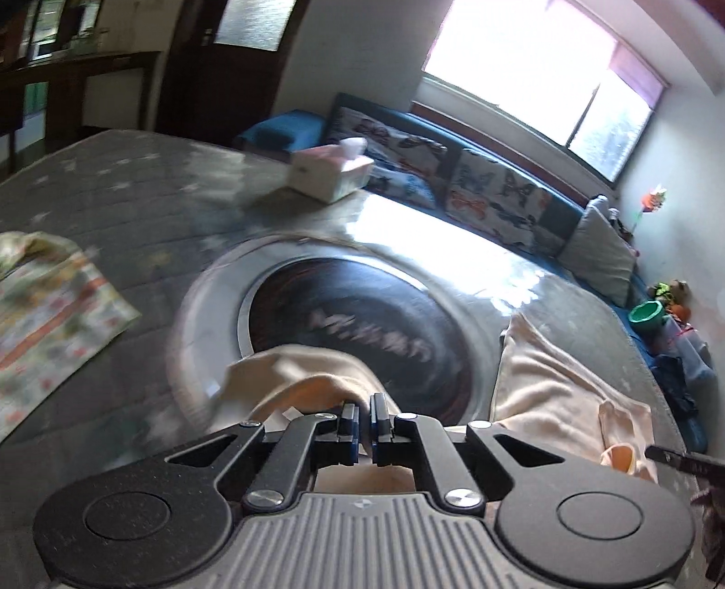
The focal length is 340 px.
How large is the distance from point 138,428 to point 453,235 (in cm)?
52.3

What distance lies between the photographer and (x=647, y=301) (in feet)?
5.302

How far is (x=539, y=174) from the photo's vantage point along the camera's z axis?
212.0 cm

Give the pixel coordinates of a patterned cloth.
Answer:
(47, 309)

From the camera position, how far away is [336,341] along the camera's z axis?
0.281 meters

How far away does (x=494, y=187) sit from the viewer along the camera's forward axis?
1.750 metres

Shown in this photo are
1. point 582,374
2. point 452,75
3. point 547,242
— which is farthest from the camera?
point 452,75

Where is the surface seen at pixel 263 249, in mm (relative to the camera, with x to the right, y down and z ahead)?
(-104, -48, 344)

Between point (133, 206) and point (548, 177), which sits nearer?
point (133, 206)

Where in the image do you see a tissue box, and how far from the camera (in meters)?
(330,174), 0.455 meters

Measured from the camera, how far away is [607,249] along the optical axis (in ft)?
5.980

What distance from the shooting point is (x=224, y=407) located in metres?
0.190

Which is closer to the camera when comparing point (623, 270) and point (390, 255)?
point (390, 255)

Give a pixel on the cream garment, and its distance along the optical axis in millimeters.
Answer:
(298,377), 183 millimeters

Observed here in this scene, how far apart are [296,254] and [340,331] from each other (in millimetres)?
112

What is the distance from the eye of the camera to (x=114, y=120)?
5.581ft

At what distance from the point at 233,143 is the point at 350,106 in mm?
802

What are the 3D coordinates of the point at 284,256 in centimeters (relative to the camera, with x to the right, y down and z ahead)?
(-8.1, -4.1, 34.7)

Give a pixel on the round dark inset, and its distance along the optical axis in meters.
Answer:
(344,318), 0.308 meters

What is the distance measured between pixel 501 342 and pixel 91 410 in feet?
1.301

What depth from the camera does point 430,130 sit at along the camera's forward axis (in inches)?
67.52
